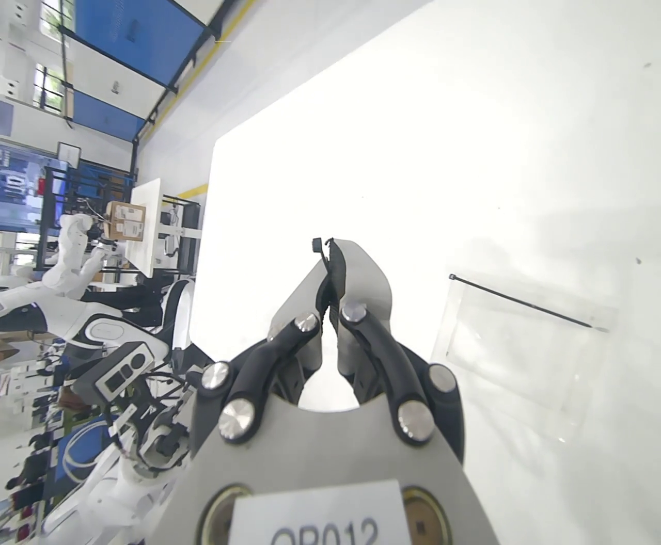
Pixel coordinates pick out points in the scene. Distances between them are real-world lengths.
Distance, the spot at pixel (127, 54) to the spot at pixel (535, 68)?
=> approx. 438 centimetres
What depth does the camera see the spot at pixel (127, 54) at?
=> approx. 275 centimetres
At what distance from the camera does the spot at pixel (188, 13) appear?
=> approx. 223 centimetres
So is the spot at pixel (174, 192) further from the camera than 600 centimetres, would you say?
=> no
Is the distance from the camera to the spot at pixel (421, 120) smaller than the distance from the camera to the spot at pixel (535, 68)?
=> no
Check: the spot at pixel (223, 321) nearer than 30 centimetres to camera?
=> no
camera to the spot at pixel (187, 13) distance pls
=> approx. 223 centimetres
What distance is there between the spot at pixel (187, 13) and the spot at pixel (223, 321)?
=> approx. 330 centimetres
